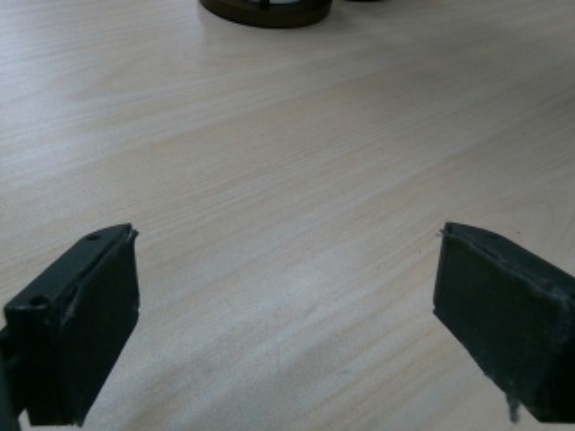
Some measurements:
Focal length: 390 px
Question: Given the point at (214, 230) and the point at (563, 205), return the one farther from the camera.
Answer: The point at (563, 205)

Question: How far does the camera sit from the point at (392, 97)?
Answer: 0.244 metres

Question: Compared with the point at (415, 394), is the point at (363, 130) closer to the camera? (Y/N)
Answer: N

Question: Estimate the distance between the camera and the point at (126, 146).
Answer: 0.182 metres

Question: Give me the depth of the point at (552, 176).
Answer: 0.214 metres

